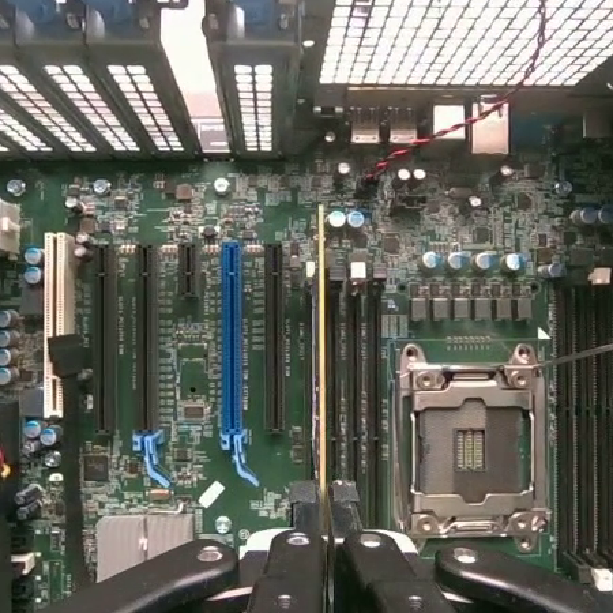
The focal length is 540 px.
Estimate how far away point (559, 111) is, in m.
0.251
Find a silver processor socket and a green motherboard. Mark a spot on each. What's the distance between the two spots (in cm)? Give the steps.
Silver processor socket: pixel (466, 440), depth ≈ 26.1 cm
Green motherboard: pixel (195, 394), depth ≈ 26.1 cm
Offset across the image ≈ 13.4 cm
Depth offset = 26.1 - 26.1 = 0.0 cm
Distance = sqrt(offset across the image^2 + depth offset^2) = sqrt(13.4^2 + 0.0^2) = 13.4 cm
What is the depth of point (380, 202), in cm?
26.5
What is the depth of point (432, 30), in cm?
18.7
